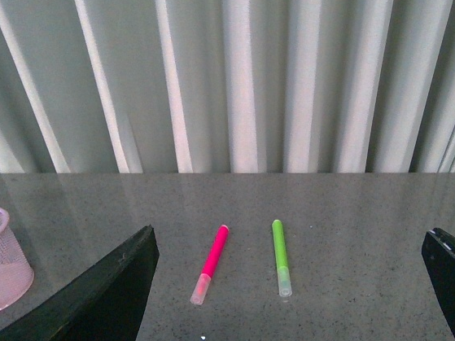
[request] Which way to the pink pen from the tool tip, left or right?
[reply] left
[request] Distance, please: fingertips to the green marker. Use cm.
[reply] 35.6 cm from the fingertips.
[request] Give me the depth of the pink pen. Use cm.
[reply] Looks like 41.9 cm.
